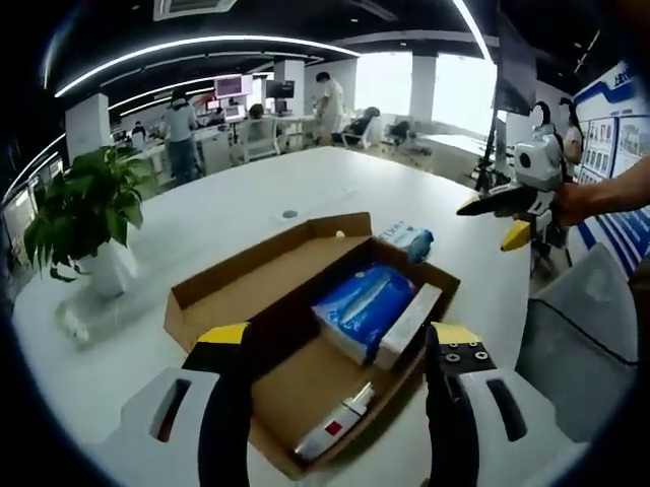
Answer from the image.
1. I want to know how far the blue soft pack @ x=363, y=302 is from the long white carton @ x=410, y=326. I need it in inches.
2.6in.
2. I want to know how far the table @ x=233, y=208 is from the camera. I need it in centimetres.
58.0cm.
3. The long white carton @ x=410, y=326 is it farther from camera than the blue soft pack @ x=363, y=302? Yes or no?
No.
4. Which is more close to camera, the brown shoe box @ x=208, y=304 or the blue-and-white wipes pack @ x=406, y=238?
The brown shoe box.
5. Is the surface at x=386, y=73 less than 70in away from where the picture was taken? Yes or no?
No.
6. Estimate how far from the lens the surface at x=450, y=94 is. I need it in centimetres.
353.8cm.
